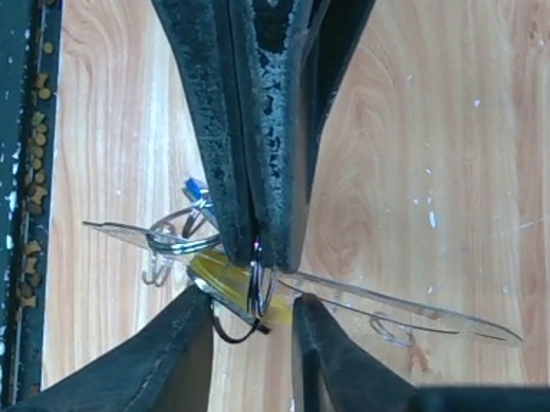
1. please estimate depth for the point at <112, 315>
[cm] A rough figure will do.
33 cm
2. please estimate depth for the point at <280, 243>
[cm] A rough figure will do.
10 cm
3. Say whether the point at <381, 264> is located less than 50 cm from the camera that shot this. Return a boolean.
True
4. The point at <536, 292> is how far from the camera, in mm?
330 mm
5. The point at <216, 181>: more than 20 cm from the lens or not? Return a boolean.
False
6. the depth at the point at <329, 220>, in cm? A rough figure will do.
34 cm
